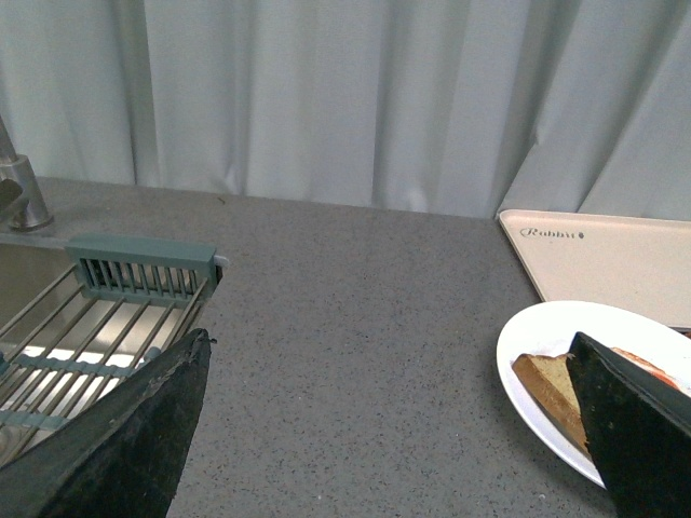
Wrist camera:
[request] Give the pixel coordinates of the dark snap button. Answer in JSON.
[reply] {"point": null}
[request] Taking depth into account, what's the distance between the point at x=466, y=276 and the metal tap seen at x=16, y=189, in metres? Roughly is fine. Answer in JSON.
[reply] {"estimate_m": 0.60}
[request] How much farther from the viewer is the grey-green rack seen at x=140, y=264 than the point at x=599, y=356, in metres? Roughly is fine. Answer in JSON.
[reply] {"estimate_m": 0.44}
